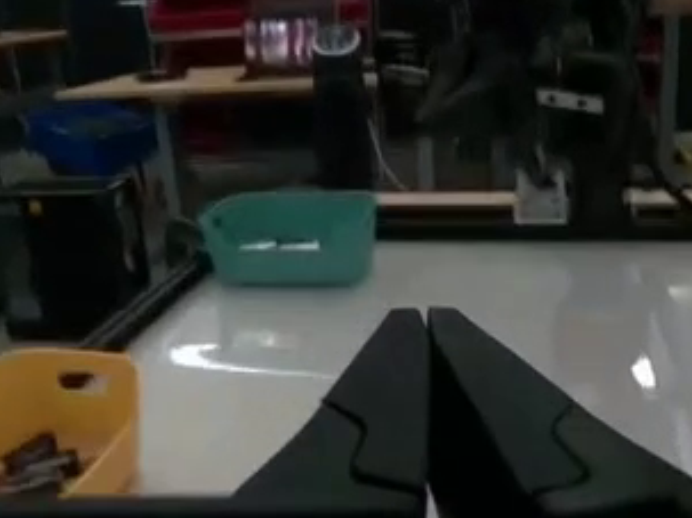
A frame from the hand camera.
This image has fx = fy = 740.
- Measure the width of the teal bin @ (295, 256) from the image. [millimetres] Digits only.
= 150
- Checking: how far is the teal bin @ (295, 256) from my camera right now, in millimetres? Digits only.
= 638
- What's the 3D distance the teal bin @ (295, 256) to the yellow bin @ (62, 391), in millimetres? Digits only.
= 251
